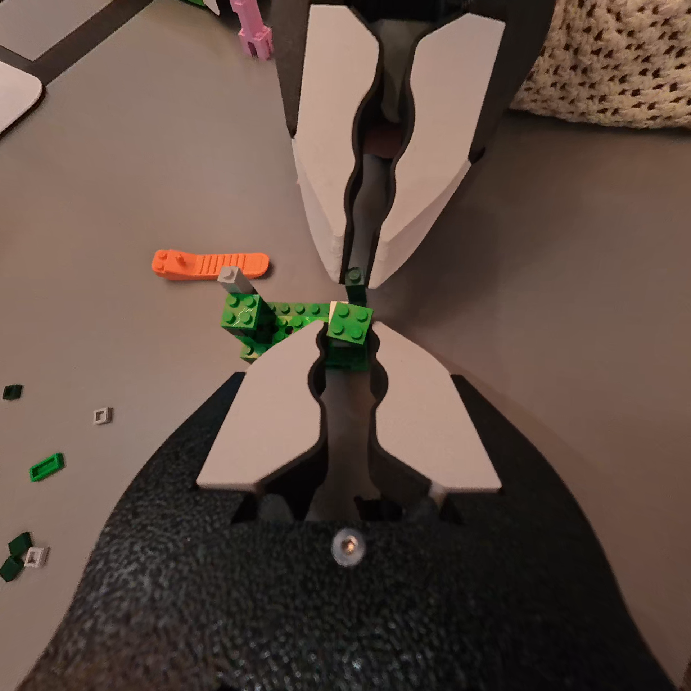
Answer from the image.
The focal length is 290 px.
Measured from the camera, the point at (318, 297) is 17cm away.
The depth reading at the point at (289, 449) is 7cm.
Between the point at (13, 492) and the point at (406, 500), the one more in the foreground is the point at (406, 500).
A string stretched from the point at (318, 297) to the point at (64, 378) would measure 16cm.
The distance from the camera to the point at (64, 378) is 17cm.
